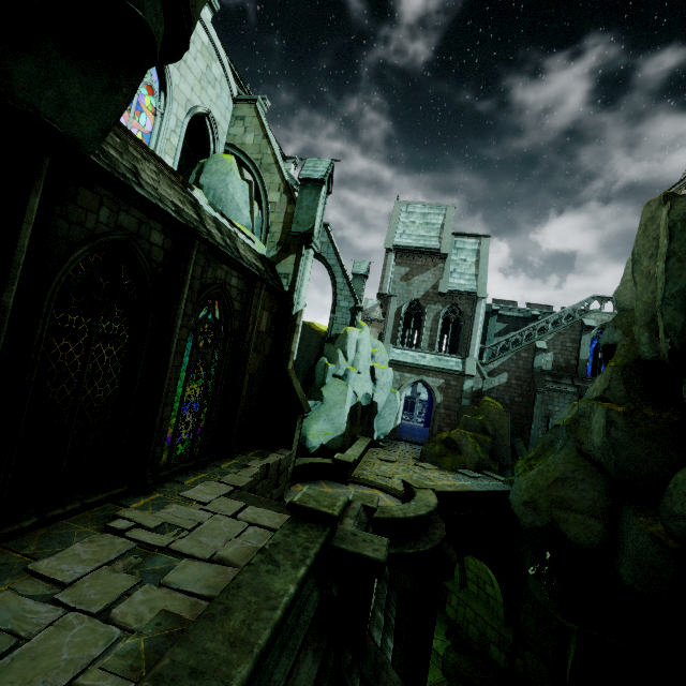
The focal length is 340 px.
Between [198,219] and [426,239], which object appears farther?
[426,239]

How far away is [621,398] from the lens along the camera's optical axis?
39.1ft

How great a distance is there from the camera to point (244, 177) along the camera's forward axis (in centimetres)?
1566

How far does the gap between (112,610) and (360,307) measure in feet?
70.9

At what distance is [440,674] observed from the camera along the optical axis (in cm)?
1531

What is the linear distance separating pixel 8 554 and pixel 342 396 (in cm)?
1786

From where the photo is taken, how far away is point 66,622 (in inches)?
149

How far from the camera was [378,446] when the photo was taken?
2348 cm

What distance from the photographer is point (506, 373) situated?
27.9m

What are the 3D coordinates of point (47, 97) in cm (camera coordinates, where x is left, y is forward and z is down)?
(280, 326, -234)

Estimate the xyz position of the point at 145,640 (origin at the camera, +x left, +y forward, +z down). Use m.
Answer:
(2.16, 3.74, 3.25)

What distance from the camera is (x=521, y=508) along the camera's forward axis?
13.4 meters

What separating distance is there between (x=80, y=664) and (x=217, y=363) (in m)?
6.99

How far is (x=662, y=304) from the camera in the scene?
376 inches

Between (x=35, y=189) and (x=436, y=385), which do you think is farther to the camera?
(x=436, y=385)

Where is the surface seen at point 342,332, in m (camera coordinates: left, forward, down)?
(0.04, 23.31, -0.69)

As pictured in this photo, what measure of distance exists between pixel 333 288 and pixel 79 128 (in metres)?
21.8

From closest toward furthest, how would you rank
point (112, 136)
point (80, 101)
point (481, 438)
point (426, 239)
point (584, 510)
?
point (80, 101) → point (112, 136) → point (584, 510) → point (481, 438) → point (426, 239)

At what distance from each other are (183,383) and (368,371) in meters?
16.9

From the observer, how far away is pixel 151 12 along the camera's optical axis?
3100 mm

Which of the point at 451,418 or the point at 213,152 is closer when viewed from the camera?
the point at 213,152

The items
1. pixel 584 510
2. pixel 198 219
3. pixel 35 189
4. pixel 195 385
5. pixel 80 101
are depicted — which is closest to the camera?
pixel 80 101

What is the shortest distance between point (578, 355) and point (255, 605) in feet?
99.6
